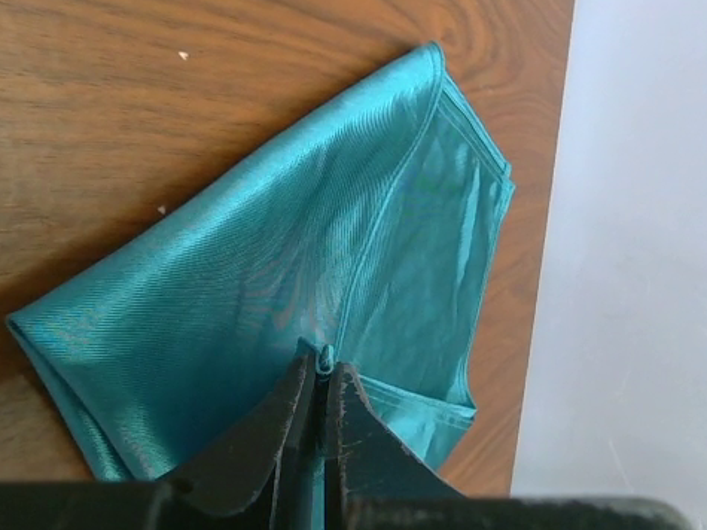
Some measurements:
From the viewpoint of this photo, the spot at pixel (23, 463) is 6 in away.
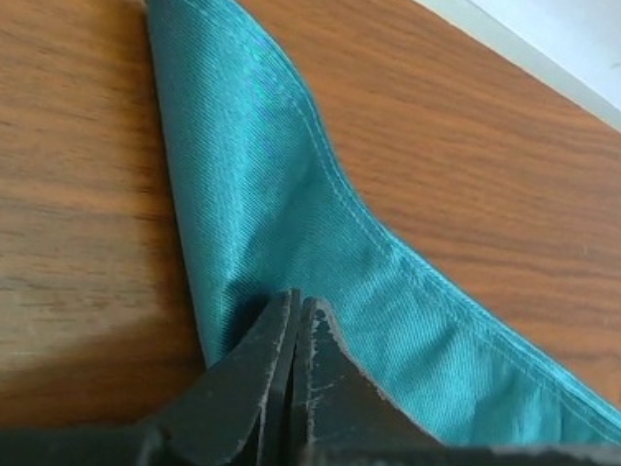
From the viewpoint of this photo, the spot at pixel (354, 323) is 7 in away.
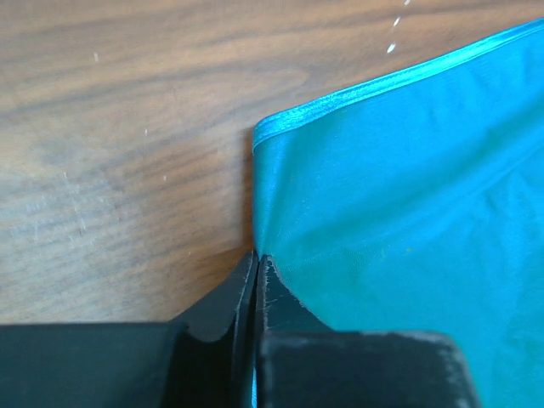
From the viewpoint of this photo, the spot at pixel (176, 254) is 6 in away.
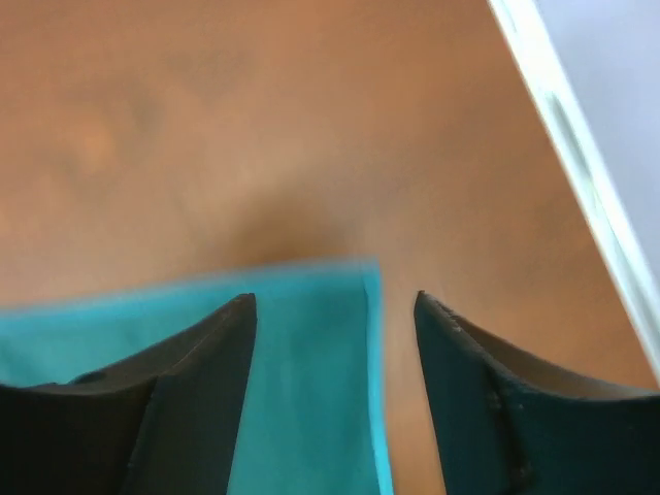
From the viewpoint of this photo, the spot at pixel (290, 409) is 9 in away.
